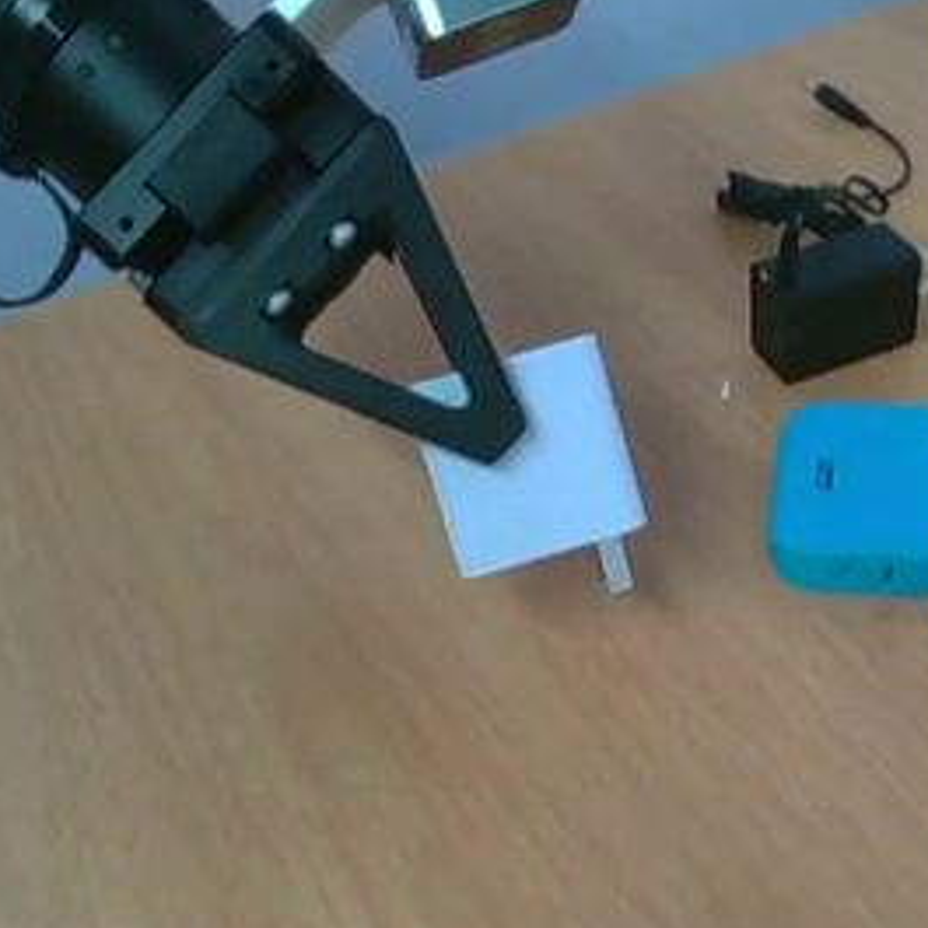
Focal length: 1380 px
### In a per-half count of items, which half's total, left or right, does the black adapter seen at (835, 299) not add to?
left

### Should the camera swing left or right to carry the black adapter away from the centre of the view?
left

